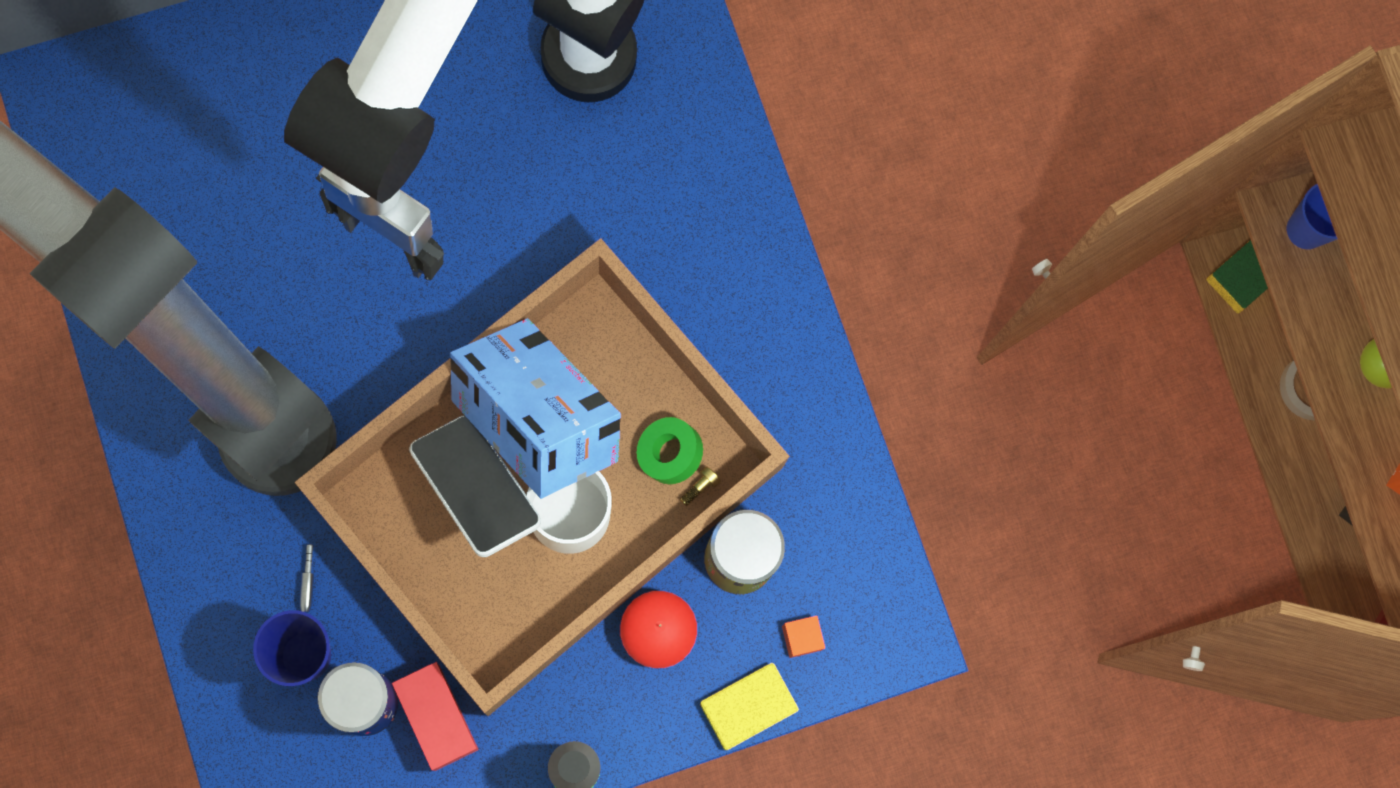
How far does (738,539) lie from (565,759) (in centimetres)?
27.6

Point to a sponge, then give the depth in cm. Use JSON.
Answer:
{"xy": [748, 706], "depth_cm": 199.1}

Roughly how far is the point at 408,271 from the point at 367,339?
3.37 inches

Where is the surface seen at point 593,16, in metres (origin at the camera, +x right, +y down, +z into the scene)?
(-0.107, -0.379, 1.964)

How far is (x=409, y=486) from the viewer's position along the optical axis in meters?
2.039

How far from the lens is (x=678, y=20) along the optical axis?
2.166 meters

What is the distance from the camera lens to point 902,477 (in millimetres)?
2904

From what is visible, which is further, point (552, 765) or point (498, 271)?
point (498, 271)

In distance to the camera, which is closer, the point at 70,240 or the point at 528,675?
the point at 70,240

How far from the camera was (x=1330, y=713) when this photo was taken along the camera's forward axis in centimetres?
280.0

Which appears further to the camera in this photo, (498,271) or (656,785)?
(656,785)

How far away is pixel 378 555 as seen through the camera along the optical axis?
202.2 centimetres

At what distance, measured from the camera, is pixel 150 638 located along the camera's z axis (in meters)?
2.791

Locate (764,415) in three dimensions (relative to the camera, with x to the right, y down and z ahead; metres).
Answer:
(0.069, 0.023, 2.080)

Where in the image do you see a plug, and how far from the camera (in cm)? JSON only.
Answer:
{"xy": [307, 582], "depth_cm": 200.3}

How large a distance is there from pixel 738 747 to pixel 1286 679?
3.052ft

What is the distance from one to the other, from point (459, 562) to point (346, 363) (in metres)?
0.244

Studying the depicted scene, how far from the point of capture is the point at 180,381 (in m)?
1.746

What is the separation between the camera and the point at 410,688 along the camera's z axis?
195.1cm
